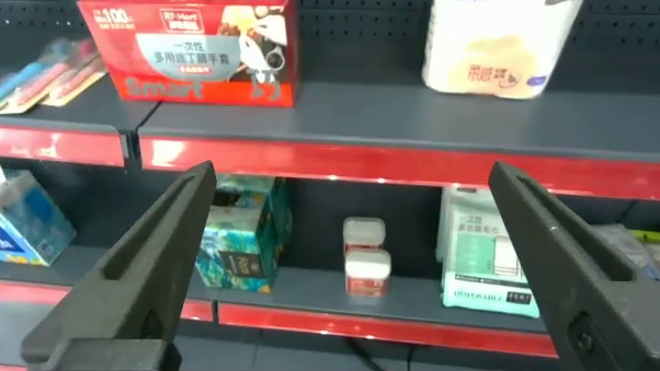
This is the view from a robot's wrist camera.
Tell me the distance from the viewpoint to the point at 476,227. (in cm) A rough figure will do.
70 cm
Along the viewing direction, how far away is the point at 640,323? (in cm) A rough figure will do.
7 cm
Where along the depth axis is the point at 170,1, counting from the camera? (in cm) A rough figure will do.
41 cm
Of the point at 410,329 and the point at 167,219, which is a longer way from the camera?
The point at 410,329
